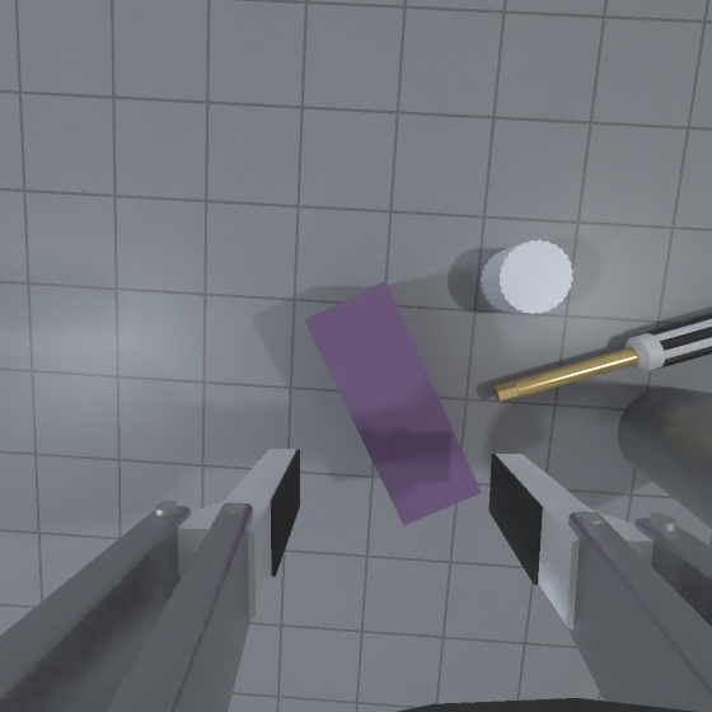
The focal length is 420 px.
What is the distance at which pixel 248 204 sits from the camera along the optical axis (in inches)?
8.30

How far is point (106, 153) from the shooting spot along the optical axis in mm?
209

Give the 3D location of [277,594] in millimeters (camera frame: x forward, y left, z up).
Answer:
(239, 44, -135)

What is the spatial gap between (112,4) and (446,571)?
33.4 centimetres

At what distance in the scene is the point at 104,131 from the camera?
0.208 meters

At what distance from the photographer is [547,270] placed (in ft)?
0.596

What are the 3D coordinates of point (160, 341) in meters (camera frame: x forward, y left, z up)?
(0.221, 0.103, 0.008)

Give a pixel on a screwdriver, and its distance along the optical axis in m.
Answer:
(635, 354), 0.202 m

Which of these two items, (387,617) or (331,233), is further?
(387,617)

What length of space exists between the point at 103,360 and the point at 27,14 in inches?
6.67

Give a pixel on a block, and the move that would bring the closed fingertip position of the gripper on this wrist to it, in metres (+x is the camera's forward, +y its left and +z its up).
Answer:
(393, 403), offset (0.027, -0.002, 0.023)

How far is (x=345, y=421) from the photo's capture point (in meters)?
0.224

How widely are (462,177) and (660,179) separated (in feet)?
0.315

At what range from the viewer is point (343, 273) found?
214mm

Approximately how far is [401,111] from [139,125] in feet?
0.423

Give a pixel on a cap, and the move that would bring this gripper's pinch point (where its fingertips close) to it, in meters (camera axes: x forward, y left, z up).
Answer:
[528,277], offset (0.042, -0.062, 0.075)

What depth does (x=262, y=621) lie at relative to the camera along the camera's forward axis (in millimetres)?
241

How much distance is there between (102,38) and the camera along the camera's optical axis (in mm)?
202
